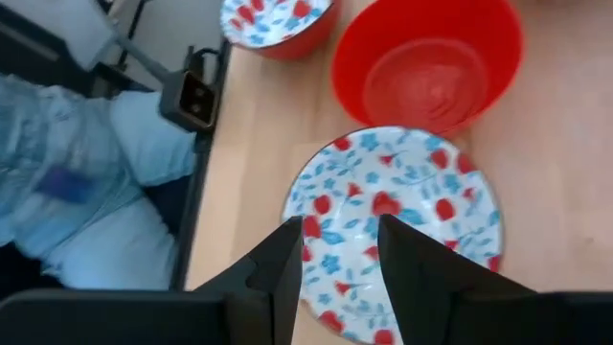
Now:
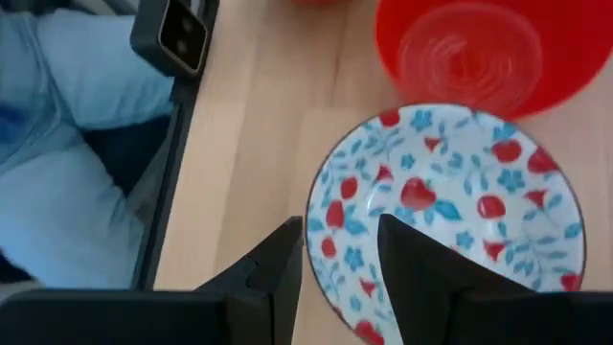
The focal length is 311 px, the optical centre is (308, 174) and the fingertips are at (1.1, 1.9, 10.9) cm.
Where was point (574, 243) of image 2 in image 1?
[493, 229]
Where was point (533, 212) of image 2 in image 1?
[470, 208]
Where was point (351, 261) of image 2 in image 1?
[327, 266]
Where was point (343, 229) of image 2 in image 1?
[320, 239]
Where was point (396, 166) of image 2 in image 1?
[363, 182]
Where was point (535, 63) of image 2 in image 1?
[480, 76]
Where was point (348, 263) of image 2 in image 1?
[324, 267]
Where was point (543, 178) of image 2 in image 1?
[469, 178]
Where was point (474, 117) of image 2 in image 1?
[407, 133]
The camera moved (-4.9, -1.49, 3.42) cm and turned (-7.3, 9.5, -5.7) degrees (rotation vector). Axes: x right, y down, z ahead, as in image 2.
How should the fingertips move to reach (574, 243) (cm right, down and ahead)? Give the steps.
In image 1: (493, 229)
Lens distortion: small
With the camera's turn undone = (493, 229) rotated by (7.3, -9.5, 5.7) degrees = (423, 200)
Shift in x = 423 - 574 = -151 px
Pixels from centre = 423 - 308 = 115 px
Depth = (focal length * move right - pixels from centre * move ahead) / shift = (311 * (-4.9) - 115 * 3.42) / (-151) = (-1523.9 - 393.3) / (-151) = -1917.2 / (-151) = 12.7 cm
Right of the camera = (x - centre x) * depth / focal length = (574 - 308) * 12.7 / 311 = 10.9 cm
Down from the camera = (y - centre y) * depth / focal length = (243 - 174) * 12.7 / 311 = 2.8 cm
From the fingertips = (right, down, depth) - fingertips = (10.9, 2.8, 12.7) - (1.1, 1.9, 10.9) = (9.8, 0.9, 1.8) cm
Between the fingers? no
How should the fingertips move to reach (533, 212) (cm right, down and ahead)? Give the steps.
In image 1: (470, 208)
Lens distortion: small
With the camera's turn undone = (470, 208) rotated by (7.3, -9.5, 5.7) degrees = (406, 180)
Shift in x = 406 - 533 = -127 px
Pixels from centre = 406 - 308 = 98 px
Depth = (focal length * move right - pixels from centre * move ahead) / shift = (311 * (-4.9) - 98 * 3.42) / (-127) = (-1523.9 - 335.16) / (-127) = -1859.06 / (-127) = 14.6 cm
Right of the camera = (x - centre x) * depth / focal length = (533 - 308) * 14.6 / 311 = 10.6 cm
Down from the camera = (y - centre y) * depth / focal length = (212 - 174) * 14.6 / 311 = 1.8 cm
From the fingertips = (right, down, depth) - fingertips = (10.6, 1.8, 14.6) - (1.1, 1.9, 10.9) = (9.5, -0.1, 3.7) cm
Between the fingers? no
